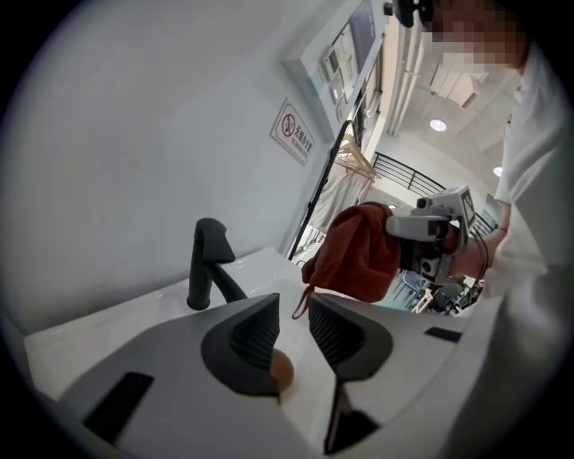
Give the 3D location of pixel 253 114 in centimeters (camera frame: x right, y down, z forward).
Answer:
(-7.4, -24.5, 23.0)

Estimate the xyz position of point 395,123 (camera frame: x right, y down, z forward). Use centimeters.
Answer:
(343.4, -341.9, 294.4)

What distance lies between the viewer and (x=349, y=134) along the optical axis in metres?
0.635

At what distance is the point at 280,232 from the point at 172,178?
1.566 ft

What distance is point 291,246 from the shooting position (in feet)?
2.510

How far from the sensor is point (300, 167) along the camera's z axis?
500 millimetres

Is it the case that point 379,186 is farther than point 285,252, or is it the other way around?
point 379,186

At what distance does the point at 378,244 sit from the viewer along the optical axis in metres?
0.143

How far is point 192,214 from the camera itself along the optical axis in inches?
9.05

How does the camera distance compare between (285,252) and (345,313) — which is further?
(285,252)

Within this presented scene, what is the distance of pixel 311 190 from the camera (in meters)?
0.645

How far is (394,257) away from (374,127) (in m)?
4.753

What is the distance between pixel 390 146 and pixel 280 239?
17.814 feet

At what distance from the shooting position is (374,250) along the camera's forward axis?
0.145 metres

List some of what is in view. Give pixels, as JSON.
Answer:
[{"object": "bowl", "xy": [282, 369]}, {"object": "faucet", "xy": [207, 261]}]

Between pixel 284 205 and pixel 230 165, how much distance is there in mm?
299

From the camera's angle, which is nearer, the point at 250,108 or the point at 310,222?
the point at 250,108

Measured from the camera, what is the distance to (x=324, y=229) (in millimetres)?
1010
